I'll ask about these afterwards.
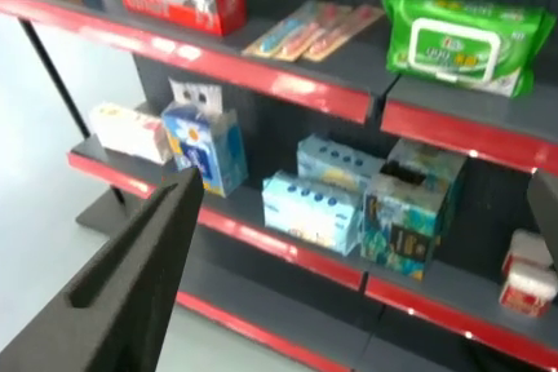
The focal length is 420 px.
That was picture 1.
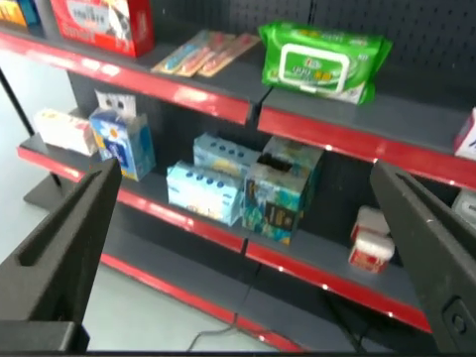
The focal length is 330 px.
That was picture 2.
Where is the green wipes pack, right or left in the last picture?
right

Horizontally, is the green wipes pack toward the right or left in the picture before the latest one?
right

